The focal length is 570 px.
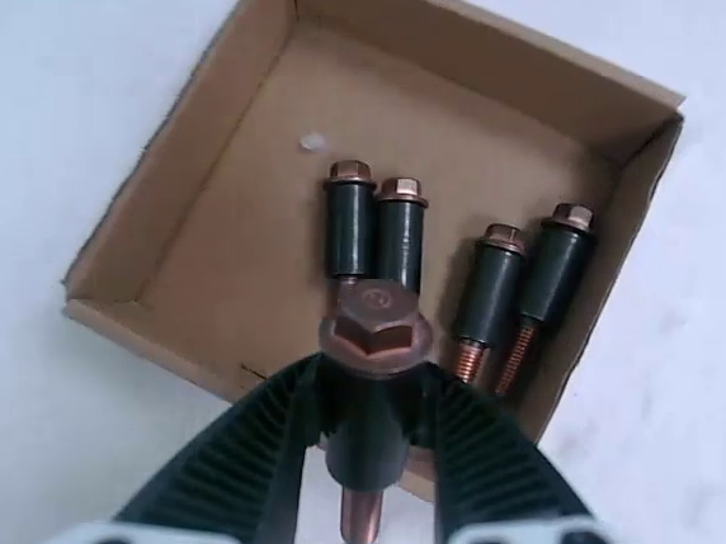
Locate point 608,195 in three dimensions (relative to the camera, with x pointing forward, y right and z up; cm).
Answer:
(23.7, 10.3, 3.2)

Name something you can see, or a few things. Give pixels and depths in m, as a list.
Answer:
- black sleeve (367, 462): 0.124 m
- copper hex-head bolt (375, 329): 0.107 m

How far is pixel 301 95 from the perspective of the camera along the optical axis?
26.0cm

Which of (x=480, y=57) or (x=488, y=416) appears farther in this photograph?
(x=480, y=57)

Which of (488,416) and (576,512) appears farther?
(488,416)

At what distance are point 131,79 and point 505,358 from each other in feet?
0.700

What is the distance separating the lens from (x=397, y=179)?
0.235m

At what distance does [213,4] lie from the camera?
0.921ft

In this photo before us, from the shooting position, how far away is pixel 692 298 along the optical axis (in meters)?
0.222

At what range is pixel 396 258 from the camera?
0.732 feet

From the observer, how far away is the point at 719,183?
0.231 metres

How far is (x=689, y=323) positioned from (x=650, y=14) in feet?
0.459

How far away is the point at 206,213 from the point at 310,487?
122 mm

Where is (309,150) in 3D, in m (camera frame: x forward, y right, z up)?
(0.254, -0.024, 0.054)

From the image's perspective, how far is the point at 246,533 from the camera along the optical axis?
0.080 m

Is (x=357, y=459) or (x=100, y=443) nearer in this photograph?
(x=357, y=459)

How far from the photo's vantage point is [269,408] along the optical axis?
0.360 feet

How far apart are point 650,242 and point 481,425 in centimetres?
16.1
